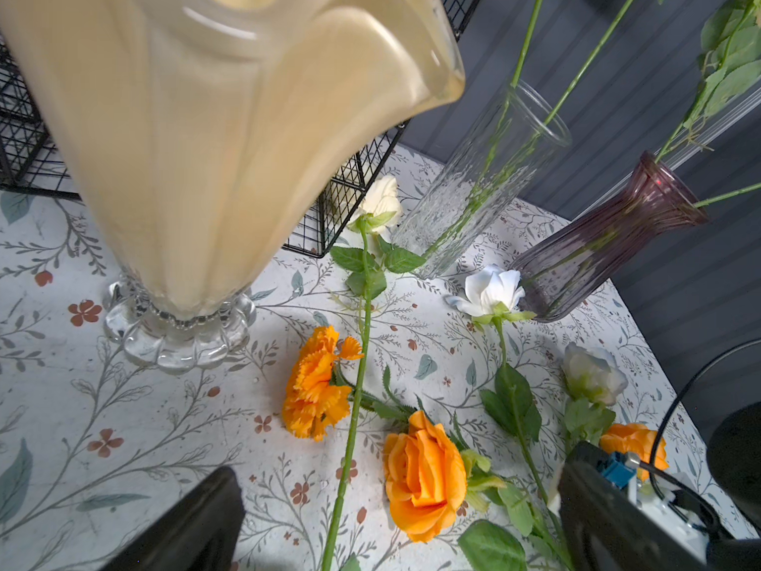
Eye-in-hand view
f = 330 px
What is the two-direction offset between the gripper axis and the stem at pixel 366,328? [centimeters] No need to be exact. 3 left; 7 down
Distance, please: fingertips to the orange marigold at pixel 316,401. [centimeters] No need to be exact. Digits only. 14
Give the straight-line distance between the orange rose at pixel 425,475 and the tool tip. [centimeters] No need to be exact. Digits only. 12
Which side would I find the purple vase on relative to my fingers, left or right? right
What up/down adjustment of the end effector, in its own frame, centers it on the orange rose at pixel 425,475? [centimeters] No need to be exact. 10 down
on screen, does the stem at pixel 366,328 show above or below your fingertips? above
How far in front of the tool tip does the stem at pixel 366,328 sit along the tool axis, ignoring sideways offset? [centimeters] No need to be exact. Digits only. 19
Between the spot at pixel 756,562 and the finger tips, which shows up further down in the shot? the spot at pixel 756,562
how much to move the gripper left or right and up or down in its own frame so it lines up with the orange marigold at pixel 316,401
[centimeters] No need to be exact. 5 left; 8 down
